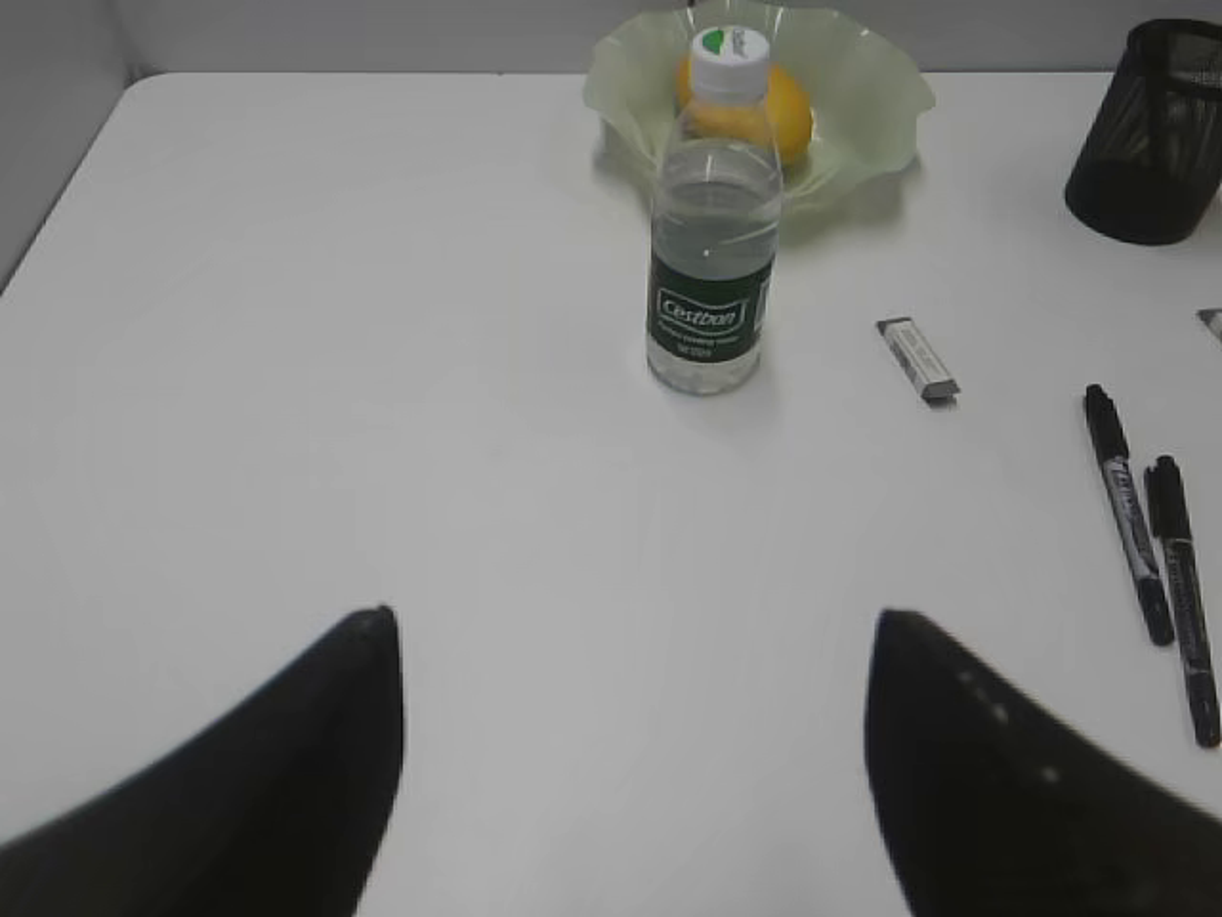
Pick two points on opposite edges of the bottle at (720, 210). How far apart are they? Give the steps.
Actual size ≈ 5.5 cm
Opposite edges: (653, 202), (778, 218)
Size in pixels = sqrt((778 - 653)^2 + (218 - 202)^2) = 126 px
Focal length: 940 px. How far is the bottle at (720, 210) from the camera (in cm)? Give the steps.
Depth = focal length * actual size / size in pixels = 940 * 5.5 / 126 = 41.0 cm
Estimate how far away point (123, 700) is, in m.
0.37
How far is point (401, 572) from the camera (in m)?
0.41
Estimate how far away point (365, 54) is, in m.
0.67
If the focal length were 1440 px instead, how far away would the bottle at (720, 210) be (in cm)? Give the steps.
Depth = focal length * actual size / size in pixels = 1440 * 5.5 / 126 = 62.9 cm
